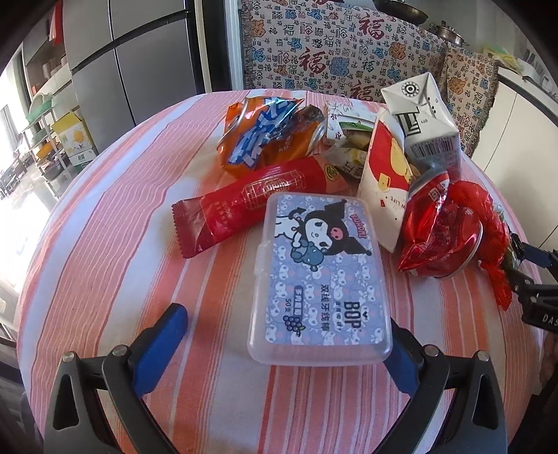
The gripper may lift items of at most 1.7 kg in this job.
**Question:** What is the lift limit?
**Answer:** 1.7 kg

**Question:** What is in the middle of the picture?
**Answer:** A plastic container with a cartoon label

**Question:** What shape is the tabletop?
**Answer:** The tabletop is rounded.

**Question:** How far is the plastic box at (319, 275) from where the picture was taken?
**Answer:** It's 8.4 cm away.

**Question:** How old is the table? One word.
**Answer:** Unknown

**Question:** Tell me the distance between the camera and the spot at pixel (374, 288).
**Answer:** That's 8.0 cm.

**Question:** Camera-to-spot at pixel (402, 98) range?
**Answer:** Close to 9.0 cm.

